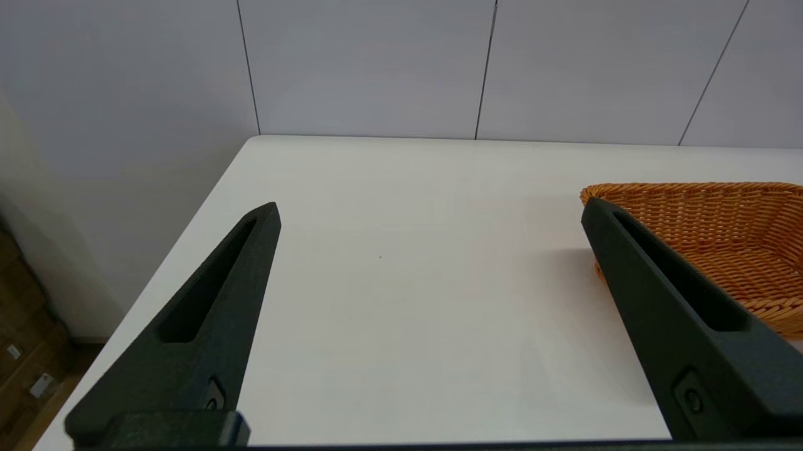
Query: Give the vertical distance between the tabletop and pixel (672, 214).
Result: Approx. 2.0 inches
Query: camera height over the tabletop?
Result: Approx. 11.9 inches
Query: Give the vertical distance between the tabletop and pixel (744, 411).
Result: Approx. 9.5 inches
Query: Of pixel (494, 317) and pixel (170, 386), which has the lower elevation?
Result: Pixel (494, 317)
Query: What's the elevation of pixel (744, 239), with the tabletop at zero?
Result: Approx. 0.9 inches
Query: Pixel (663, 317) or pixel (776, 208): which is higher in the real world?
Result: Pixel (663, 317)
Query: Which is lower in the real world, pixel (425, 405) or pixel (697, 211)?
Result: Pixel (425, 405)
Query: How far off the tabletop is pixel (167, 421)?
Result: Approx. 9.5 inches
